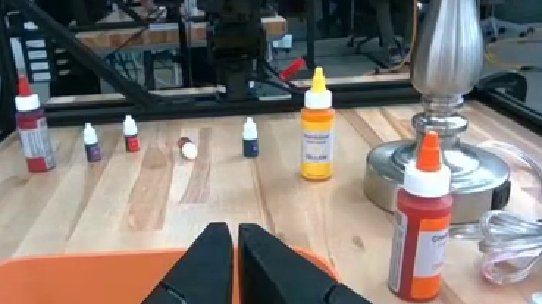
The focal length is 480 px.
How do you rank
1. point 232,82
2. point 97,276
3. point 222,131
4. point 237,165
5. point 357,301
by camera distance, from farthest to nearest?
1. point 232,82
2. point 222,131
3. point 237,165
4. point 97,276
5. point 357,301

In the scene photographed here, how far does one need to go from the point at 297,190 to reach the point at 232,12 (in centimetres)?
20.7

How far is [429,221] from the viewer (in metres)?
0.326

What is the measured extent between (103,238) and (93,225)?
0.100 feet

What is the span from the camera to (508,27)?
4.393 metres

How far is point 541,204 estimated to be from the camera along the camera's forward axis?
48.1 cm

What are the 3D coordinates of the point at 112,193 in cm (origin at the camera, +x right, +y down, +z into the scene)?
(-17.6, 4.5, 51.1)

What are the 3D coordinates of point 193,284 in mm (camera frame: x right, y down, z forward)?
(-12, 21, 74)

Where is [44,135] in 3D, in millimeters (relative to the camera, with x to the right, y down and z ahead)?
(-279, -21, 559)

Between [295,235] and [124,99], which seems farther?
[124,99]

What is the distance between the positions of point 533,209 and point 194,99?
0.501m

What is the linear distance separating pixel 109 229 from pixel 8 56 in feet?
1.338

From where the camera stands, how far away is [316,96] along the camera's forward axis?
505 millimetres

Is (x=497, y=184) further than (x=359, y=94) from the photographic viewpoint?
No

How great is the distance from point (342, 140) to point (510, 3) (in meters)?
4.330

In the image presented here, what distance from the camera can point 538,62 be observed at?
13.196 ft

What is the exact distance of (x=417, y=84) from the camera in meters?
0.457

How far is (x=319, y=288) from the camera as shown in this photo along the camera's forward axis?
0.076 meters

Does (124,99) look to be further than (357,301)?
Yes

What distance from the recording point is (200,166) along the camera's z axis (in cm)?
57.7

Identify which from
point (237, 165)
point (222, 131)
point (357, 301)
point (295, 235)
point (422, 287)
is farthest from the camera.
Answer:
point (222, 131)

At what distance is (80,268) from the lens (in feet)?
0.853

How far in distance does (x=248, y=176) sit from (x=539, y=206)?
28.0 centimetres
